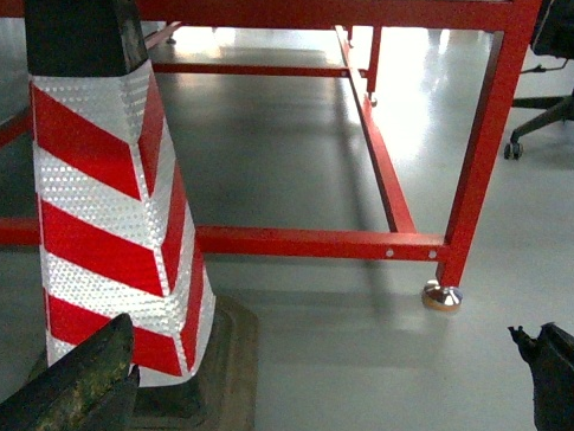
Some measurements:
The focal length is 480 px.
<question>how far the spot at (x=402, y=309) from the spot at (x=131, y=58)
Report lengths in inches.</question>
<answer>I get 26.6 in.</answer>
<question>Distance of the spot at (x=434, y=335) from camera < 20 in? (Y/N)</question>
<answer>N</answer>
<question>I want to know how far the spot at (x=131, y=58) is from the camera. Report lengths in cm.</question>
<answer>About 50.0 cm from the camera.</answer>
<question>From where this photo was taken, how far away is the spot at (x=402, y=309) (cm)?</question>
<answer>Depth: 92.6 cm.</answer>
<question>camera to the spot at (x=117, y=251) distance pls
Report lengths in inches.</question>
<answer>21.7 in.</answer>
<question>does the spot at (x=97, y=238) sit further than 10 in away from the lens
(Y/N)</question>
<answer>Y</answer>
